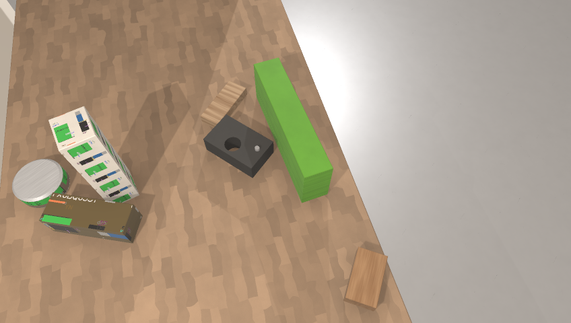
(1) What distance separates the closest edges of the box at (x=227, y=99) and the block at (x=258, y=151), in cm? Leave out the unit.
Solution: 0.7
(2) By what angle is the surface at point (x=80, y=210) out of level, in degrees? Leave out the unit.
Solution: 0
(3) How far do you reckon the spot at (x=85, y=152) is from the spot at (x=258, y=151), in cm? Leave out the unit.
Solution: 28.3
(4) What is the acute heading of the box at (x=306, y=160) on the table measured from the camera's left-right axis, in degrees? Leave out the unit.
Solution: 70
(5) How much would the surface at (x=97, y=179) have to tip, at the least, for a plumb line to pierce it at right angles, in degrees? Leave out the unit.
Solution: 90
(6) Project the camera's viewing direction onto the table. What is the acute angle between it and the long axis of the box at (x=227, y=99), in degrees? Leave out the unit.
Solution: 28
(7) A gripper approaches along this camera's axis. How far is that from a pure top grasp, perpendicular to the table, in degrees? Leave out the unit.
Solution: 30
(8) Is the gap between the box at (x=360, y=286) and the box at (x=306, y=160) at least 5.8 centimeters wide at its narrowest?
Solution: Yes
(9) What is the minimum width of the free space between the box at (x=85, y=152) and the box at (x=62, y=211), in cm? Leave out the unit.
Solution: 0.6
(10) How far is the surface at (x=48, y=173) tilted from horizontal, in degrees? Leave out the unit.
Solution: 0
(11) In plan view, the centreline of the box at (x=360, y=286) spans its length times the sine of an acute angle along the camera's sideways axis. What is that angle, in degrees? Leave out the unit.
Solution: 18
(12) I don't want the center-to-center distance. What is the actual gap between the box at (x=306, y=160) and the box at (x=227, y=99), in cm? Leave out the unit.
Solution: 2.1
